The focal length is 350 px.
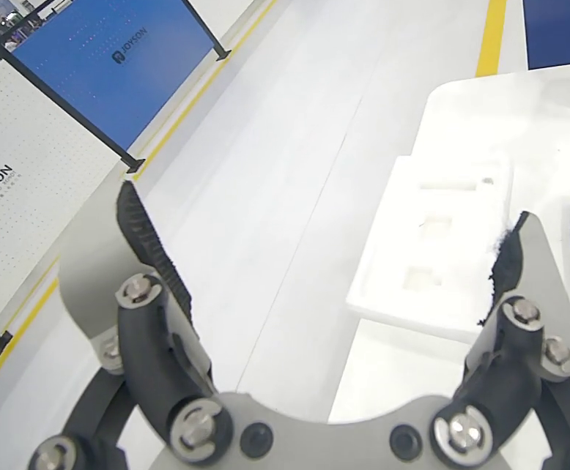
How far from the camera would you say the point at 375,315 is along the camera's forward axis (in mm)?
501

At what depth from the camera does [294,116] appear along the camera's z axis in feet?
7.031

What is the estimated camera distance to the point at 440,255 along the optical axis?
0.492 meters

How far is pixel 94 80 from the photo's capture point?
8.573 ft

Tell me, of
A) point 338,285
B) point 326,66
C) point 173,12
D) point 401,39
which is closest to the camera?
point 338,285

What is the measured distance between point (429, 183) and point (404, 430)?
0.571 metres

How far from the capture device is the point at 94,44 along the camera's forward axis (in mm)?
2568

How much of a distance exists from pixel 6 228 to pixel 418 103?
254.2cm

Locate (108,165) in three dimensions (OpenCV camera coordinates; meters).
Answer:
(-1.315, -0.521, 2.749)

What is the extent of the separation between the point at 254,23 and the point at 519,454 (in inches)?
160.28

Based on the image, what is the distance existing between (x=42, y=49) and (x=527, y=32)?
2.837 metres

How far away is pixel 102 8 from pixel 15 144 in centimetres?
119.1

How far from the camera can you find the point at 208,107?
289.1 centimetres

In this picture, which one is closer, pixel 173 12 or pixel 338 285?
pixel 338 285

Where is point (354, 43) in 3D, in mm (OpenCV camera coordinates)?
(475, -1330, 2268)

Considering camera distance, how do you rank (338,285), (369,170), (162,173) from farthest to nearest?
(162,173) → (369,170) → (338,285)

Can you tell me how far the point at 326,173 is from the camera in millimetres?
1707

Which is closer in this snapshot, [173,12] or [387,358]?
[387,358]

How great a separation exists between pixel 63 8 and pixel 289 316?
103.11 inches

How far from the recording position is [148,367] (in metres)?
0.079

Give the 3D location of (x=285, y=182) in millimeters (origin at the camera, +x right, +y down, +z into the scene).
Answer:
(2, -273, 1837)

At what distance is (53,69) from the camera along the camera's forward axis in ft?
7.888

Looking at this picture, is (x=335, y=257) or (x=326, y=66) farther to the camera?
(x=326, y=66)
